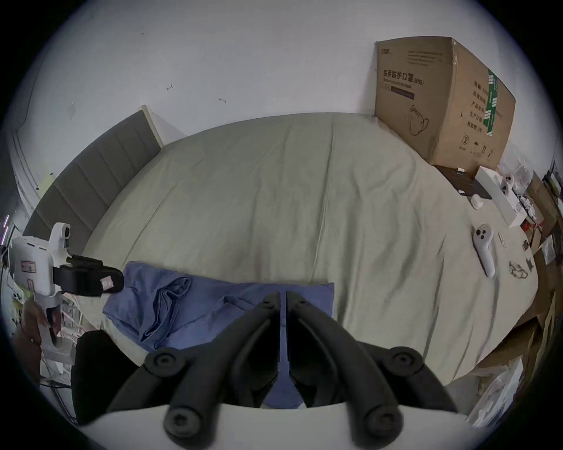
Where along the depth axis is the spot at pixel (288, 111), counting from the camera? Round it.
Approximately 85 cm
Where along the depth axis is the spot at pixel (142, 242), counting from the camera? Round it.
Approximately 35 cm
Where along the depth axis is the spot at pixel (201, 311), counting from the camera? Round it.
Approximately 22 cm
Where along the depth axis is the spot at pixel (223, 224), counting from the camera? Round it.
Approximately 35 cm
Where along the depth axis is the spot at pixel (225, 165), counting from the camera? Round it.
Approximately 51 cm
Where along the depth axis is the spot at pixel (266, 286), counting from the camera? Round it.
Approximately 24 cm
